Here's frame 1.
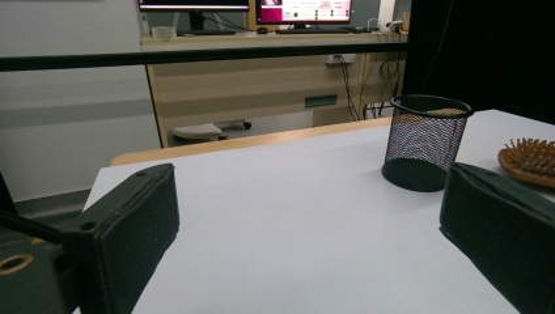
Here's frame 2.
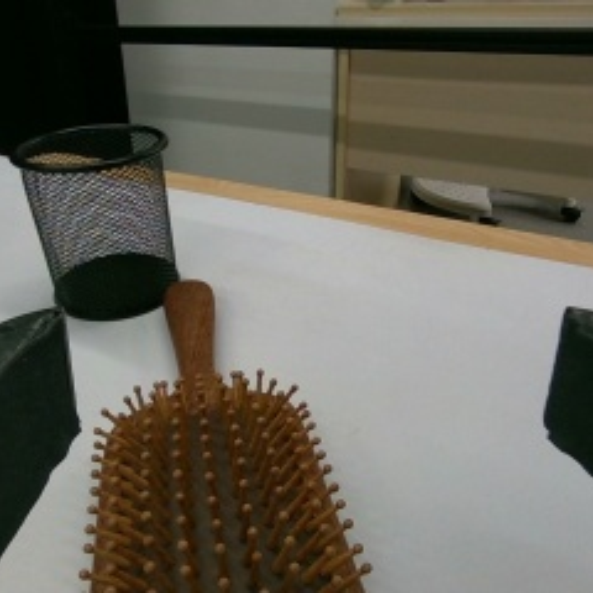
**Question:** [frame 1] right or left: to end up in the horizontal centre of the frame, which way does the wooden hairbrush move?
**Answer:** Left

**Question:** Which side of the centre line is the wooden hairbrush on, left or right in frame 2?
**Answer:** Left

